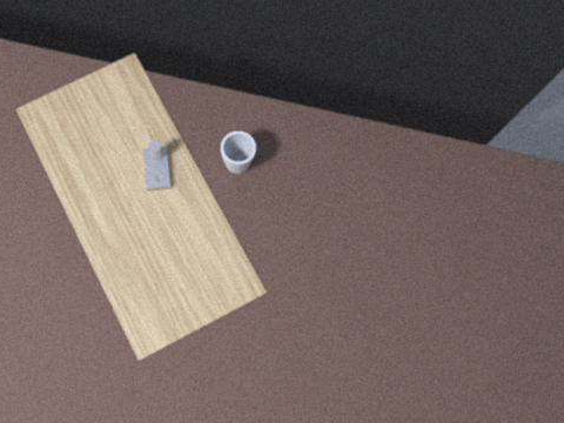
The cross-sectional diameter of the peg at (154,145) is 0.02 metres.
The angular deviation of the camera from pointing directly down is 16 deg.
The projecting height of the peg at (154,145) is 0.05 metres.
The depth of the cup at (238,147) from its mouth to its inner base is 0.07 metres.
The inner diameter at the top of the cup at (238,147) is 0.05 metres.
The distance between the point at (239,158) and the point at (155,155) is 0.15 metres.
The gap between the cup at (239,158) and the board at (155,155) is 0.10 metres.
